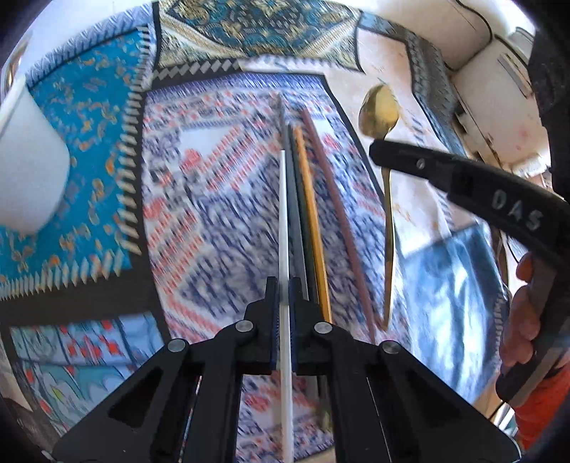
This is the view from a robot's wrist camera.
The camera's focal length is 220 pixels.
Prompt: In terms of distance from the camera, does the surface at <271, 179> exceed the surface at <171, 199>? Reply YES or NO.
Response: YES

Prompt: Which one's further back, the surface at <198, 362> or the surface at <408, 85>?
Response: the surface at <408, 85>

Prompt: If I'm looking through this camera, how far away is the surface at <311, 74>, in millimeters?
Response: 179 millimeters

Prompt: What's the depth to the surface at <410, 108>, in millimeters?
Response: 222 millimeters

